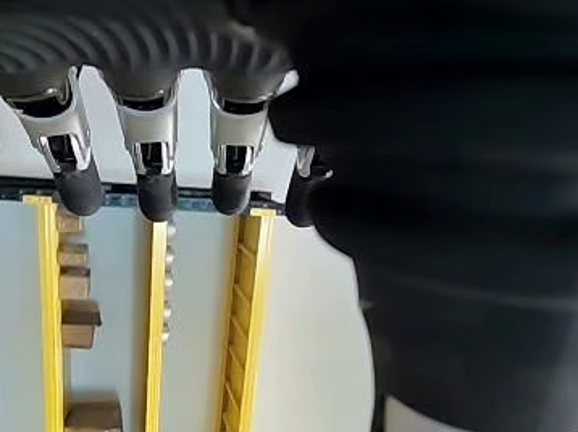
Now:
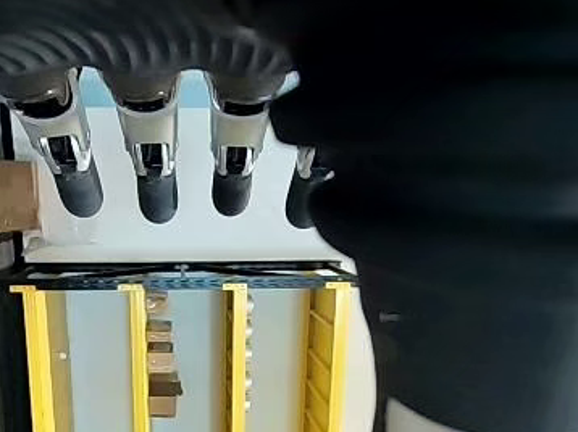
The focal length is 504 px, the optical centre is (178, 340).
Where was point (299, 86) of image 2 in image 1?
on the gripper
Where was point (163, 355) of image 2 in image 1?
[78, 280]
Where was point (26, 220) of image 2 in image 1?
out of view
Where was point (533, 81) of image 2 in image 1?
on the gripper
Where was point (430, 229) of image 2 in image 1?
on the gripper
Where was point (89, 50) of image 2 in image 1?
on the gripper
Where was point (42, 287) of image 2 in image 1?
out of view
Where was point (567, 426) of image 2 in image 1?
on the gripper
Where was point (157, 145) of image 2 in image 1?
on the gripper
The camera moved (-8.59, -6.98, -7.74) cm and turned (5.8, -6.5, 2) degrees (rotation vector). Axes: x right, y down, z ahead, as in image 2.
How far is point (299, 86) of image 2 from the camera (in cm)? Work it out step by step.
Match in image 1: it moves with the camera, so can't triangulate
Depth: about 7.2 cm
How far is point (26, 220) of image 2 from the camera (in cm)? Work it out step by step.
Match in image 1: out of view, so can't triangulate
Depth: about 149.1 cm
